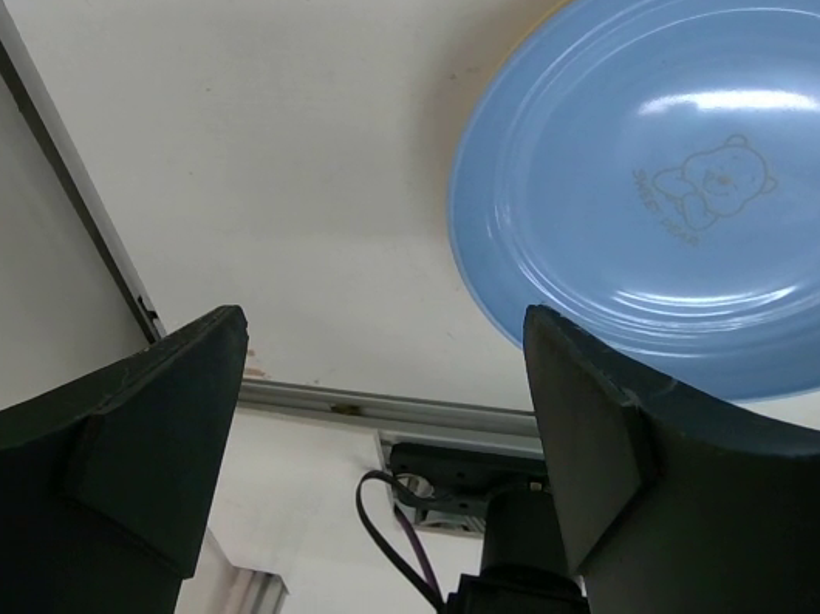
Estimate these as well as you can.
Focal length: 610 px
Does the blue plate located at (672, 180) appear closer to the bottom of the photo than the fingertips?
No.
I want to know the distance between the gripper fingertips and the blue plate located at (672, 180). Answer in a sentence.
The Euclidean distance from the gripper fingertips to the blue plate is 14.6 centimetres.
